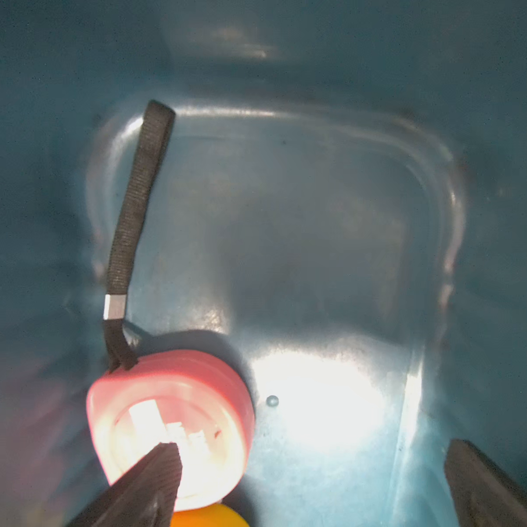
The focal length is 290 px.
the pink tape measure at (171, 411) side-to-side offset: Left: 52 millimeters
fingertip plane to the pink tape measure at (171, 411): 26 millimeters
